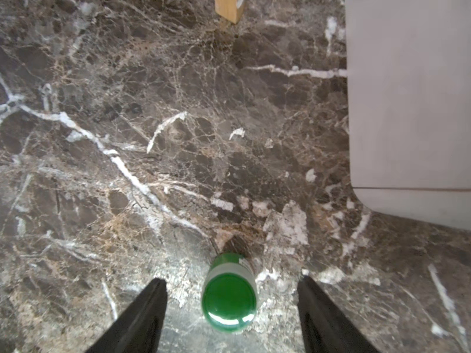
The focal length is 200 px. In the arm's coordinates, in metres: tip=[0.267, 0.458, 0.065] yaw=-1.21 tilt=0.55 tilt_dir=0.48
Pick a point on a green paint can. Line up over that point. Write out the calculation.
Green paint can: at (229, 297)
Spot straight below the gripper: (232, 274)
Error right in the picture ≈ -0.001 m
Error up in the picture ≈ -0.011 m
Picture right, in the arm's axes = (cos(yaw), sin(yaw)) = (cos(-1.21), sin(-1.21)) = (0.353, -0.936)
Picture up, in the arm's axes = (-sin(yaw), cos(yaw)) = (0.936, 0.353)
Move = error right × picture right + error up × picture up = -0.001 × (0.353, -0.936) + (-0.011) × (0.936, 0.353) = (-0.011, -0.003) m
Target = tip + move = (0.267, 0.458) + (-0.011, -0.003) = (0.256, 0.455) m
Distance to move = √((-0.011)² + (-0.003)²) = 0.011 m
Lined up before the move (within 0.02 m)? 0.011 < 0.02, so yes
